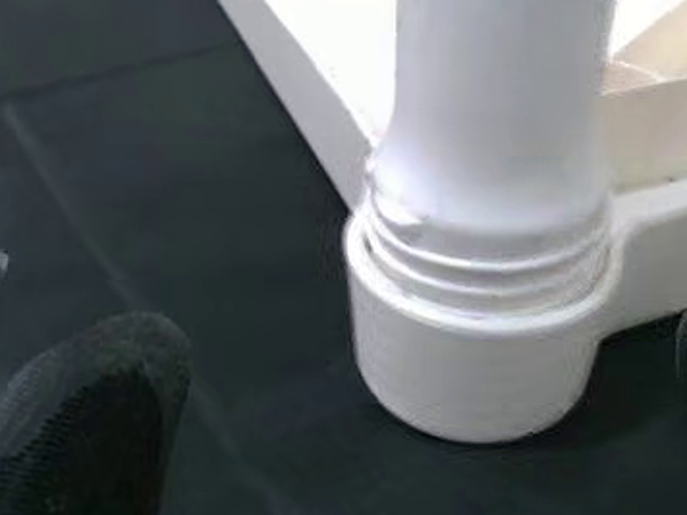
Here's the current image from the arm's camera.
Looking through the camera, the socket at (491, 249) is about 13.4 cm away.
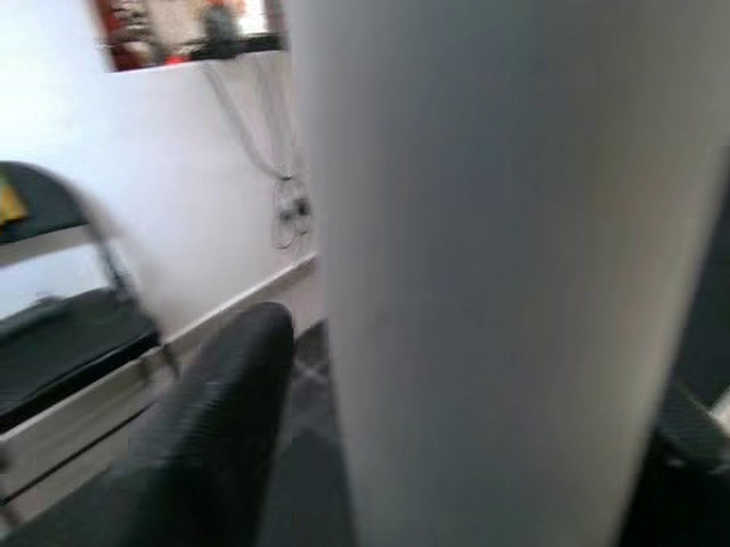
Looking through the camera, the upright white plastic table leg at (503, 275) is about 5.2 cm away.
